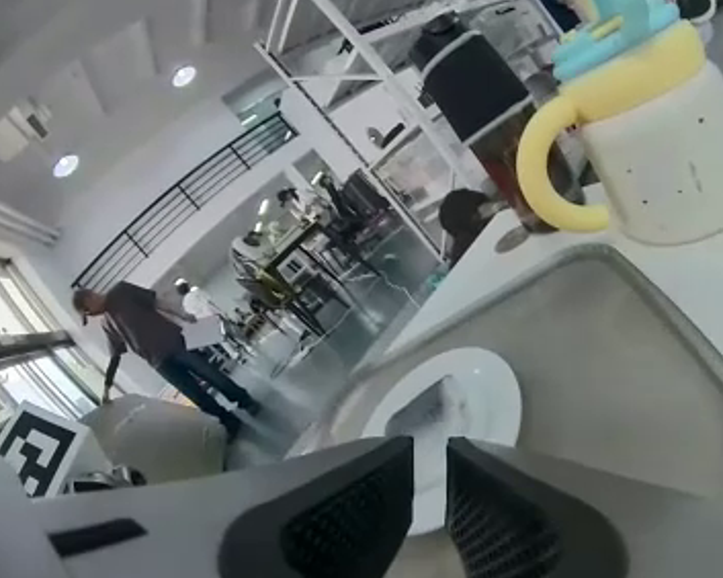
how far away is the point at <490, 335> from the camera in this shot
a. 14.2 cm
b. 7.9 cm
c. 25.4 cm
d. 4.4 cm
c
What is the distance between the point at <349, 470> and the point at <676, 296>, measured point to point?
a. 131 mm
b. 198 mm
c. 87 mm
b
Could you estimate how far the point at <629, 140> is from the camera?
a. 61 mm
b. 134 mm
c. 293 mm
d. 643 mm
b
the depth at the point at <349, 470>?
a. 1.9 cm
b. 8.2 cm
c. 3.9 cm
b
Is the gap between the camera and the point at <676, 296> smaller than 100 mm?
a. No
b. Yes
a
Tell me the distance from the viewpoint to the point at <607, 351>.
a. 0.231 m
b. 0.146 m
b
